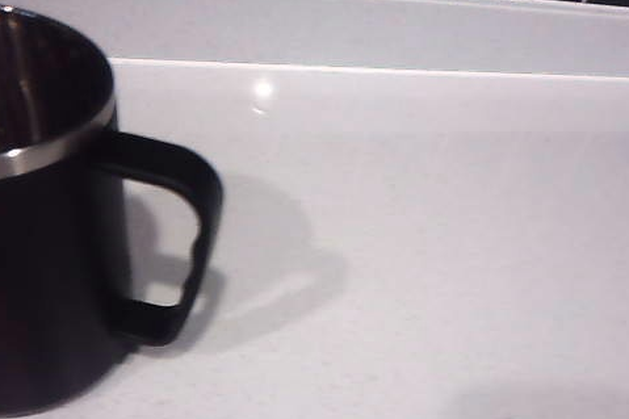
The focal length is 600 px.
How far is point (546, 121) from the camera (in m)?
0.442
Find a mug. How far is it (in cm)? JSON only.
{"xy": [8, 235], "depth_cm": 15.4}
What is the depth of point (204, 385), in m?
0.233
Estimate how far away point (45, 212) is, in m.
0.156
